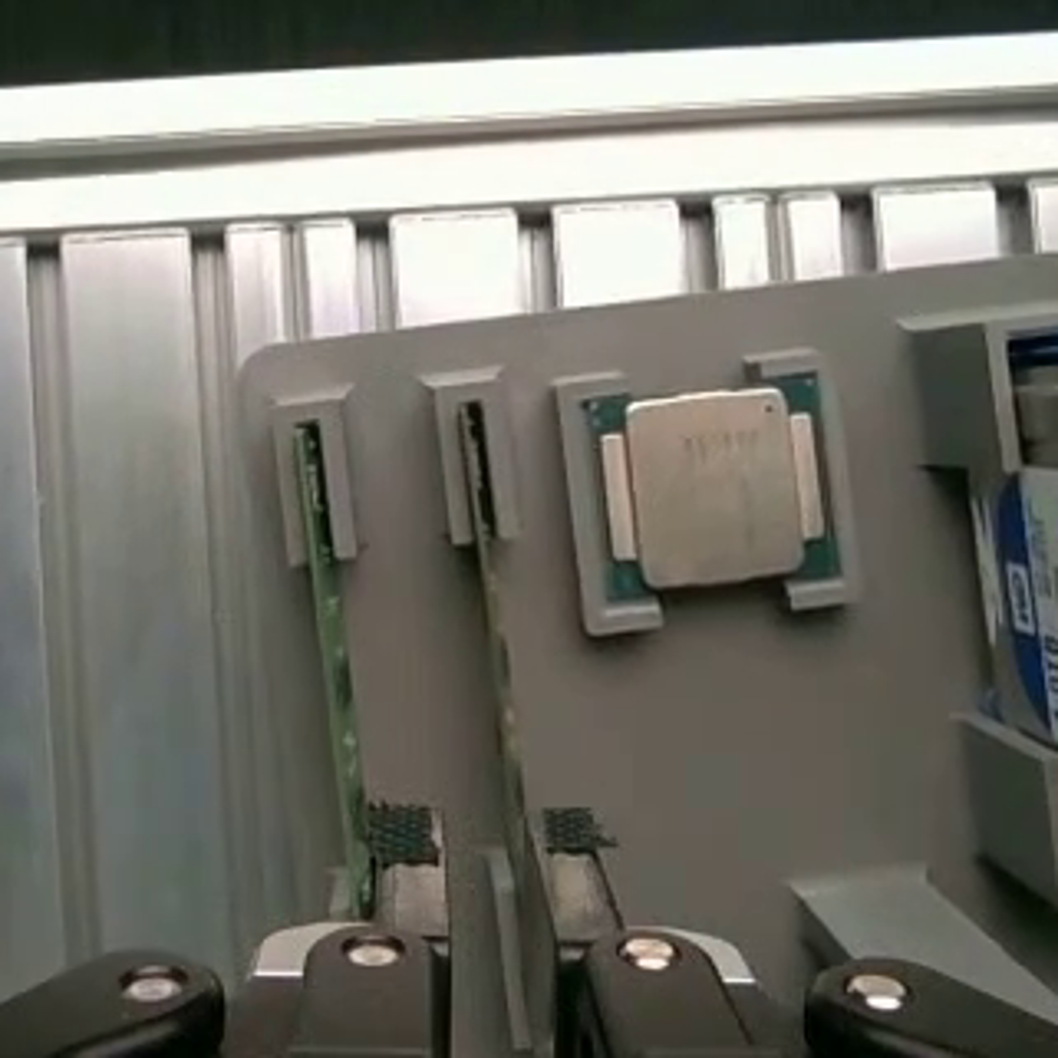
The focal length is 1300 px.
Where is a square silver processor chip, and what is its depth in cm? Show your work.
Location: (710, 456)
Opposite edges: (704, 393), (724, 583)
Span in pixels = sqrt((724 - 704)^2 + (583 - 393)^2) = 191 px
Real span: about 4.3 cm
Distance from the camera = focal length * real span / span in pixels = 1300 * 4.3 / 191 = 29.3 cm
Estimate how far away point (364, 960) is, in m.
0.107
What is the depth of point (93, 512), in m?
0.311
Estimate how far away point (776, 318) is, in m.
0.310
